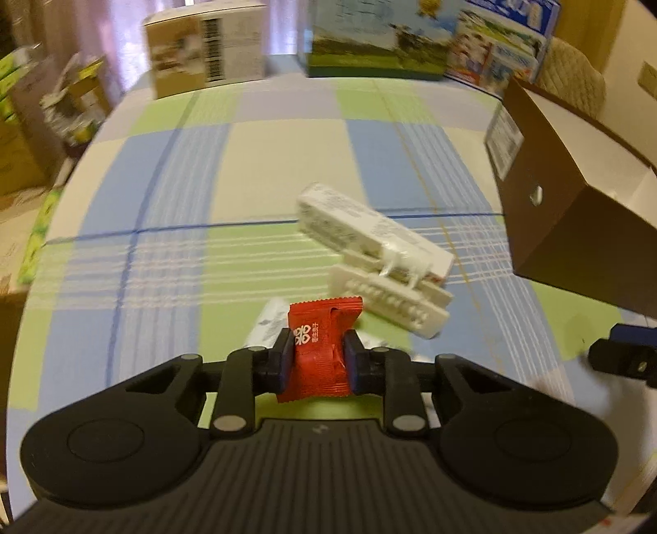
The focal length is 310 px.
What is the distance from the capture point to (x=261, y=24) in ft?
1.149

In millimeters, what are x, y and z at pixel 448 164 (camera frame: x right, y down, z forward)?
(155, -118, 338)

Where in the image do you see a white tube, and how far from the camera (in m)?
[267,329], 0.205 m

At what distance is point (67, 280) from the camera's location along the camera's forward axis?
0.209 meters

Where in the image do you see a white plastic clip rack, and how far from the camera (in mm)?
(389, 300), 202 mm

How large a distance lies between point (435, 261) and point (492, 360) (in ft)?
0.305

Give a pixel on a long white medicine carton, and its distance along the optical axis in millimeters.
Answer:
(369,230), 217 millimeters

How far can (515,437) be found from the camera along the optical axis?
0.048 m

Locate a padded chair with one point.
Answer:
[574, 82]

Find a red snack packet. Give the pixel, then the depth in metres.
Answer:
(322, 349), 0.141 metres

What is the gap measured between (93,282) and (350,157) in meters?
0.287

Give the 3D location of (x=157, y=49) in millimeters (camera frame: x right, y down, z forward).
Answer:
(-238, -310, 320)

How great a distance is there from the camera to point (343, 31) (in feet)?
1.260

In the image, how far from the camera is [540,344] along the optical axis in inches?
8.28

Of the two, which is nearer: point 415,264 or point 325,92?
point 415,264

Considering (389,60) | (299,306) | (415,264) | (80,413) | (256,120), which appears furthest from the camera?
(389,60)

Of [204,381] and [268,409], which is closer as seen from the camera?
[204,381]

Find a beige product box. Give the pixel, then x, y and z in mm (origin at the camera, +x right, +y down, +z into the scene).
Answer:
[205,45], at (-171, -320, 347)

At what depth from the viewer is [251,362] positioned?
9.7 centimetres

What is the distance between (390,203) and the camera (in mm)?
288

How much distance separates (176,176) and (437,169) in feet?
0.955

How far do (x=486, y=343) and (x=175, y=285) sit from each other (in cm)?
24.9

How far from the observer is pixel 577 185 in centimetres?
16.3
